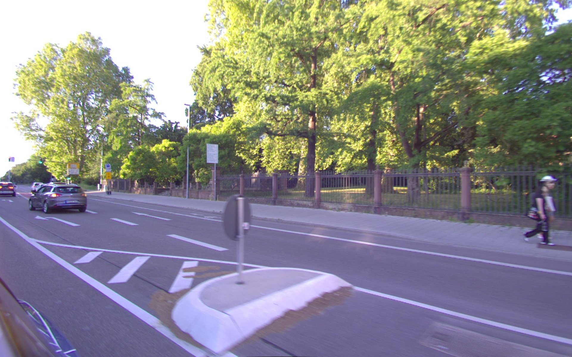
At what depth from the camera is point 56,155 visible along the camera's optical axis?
6280 cm

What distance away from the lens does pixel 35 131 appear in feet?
172

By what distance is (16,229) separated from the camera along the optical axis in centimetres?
958

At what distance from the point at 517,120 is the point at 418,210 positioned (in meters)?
4.71

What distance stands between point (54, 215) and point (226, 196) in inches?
452

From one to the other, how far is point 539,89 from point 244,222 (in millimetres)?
11112

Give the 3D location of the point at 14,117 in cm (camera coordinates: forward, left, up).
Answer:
(5051, 4542, 989)

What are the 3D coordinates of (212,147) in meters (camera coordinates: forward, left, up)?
(24.07, 5.59, 2.36)

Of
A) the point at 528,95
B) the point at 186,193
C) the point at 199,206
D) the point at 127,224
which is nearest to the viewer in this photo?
the point at 528,95

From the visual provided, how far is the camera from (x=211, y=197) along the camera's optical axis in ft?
81.7

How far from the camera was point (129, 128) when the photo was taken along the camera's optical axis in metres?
54.8

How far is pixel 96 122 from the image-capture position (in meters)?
53.8

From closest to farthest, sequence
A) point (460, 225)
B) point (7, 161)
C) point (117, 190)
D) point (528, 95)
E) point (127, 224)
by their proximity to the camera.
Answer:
point (528, 95) → point (460, 225) → point (127, 224) → point (117, 190) → point (7, 161)

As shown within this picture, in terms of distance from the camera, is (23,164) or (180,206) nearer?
(180,206)

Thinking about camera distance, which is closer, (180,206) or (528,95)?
(528,95)

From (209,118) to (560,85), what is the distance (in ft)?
155

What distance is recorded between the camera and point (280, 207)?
709 inches

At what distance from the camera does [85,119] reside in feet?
191

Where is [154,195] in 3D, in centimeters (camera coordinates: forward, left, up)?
(3480, 1486, -201)

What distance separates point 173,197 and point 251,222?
806 inches

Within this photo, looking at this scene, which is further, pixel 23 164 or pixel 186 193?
pixel 23 164

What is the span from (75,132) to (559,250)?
71.8 metres

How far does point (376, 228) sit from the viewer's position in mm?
10217
